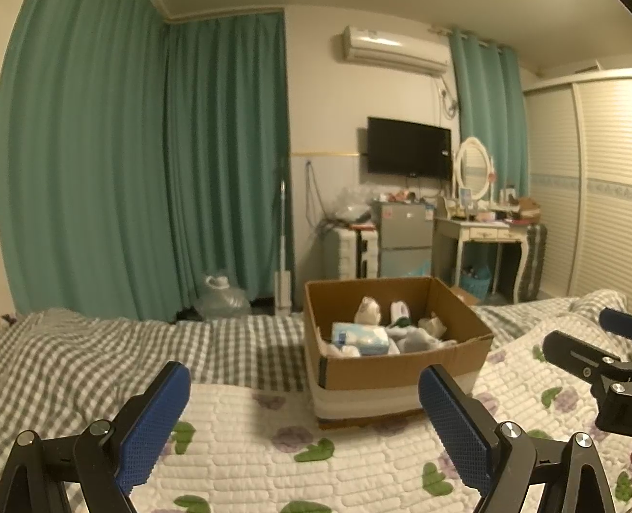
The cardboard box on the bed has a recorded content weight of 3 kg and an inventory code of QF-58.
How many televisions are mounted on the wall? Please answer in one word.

One

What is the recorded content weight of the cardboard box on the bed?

3 kg

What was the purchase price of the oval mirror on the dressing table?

The price of the mirror cannot be determined from the photo.

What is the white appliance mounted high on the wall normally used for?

Cooling or heating a room.

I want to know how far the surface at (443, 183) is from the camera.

2.2 metres.

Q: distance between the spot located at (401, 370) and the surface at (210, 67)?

2.3 metres.

